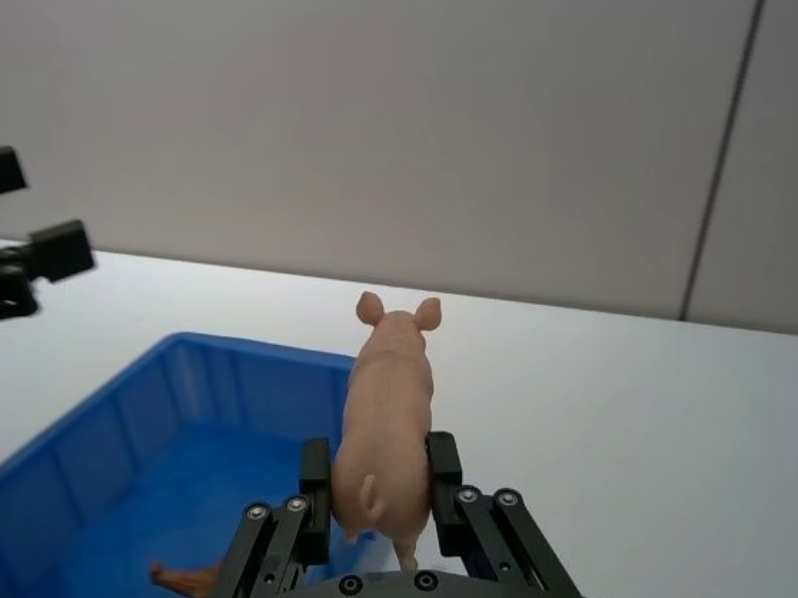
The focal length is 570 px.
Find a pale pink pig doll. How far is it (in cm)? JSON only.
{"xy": [386, 412], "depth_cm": 16.0}
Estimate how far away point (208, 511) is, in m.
0.336
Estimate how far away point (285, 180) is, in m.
0.585
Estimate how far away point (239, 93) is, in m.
0.553
